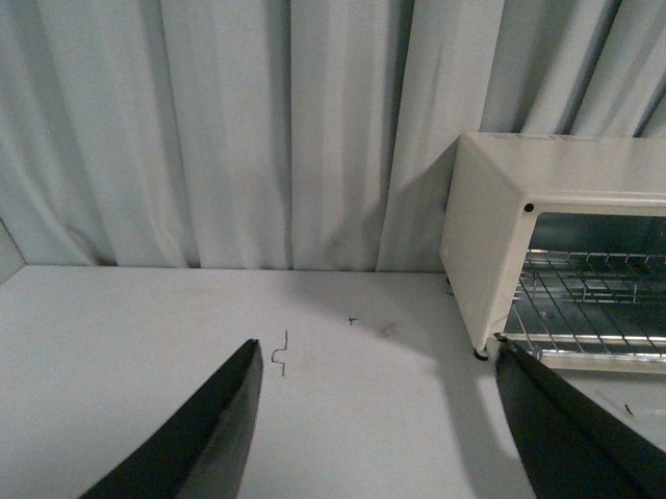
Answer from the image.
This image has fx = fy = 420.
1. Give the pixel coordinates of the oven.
489,230
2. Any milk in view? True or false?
false
